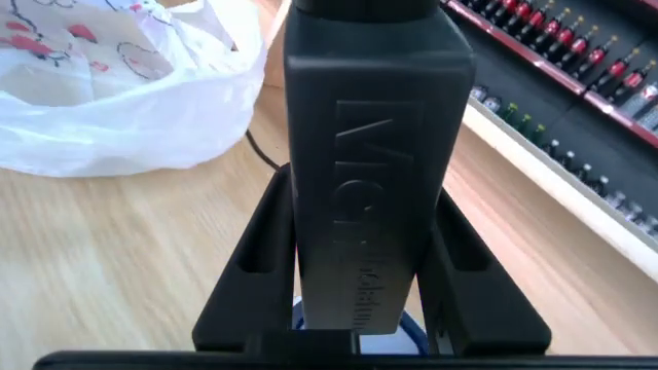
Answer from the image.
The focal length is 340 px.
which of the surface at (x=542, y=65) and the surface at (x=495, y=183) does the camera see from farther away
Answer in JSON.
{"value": "surface at (x=542, y=65)"}

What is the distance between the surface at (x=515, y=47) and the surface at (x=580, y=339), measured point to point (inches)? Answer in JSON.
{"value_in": 81.0}

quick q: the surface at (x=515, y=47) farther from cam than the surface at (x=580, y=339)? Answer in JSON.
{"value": true}

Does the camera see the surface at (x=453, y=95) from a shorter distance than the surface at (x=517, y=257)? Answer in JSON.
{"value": true}

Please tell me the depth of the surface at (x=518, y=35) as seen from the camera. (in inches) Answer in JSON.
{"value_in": 79.2}

